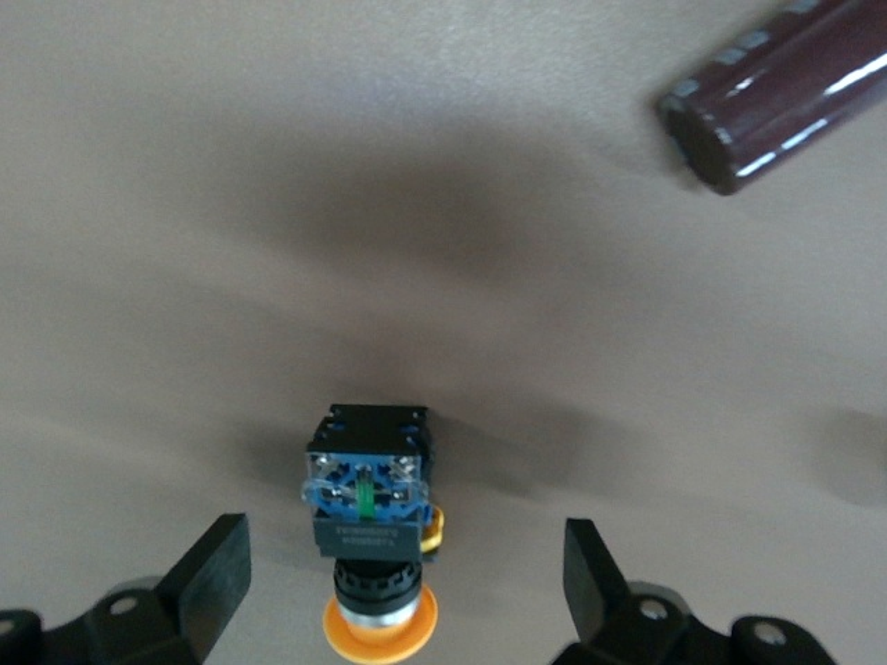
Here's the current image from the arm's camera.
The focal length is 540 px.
side-to-side offset of the button at [367, 534] from fingertips
In cm, please. Use a full sentence.

The left/right gap between the gripper fingers and the button at [367, 534] measures 1.3cm left.

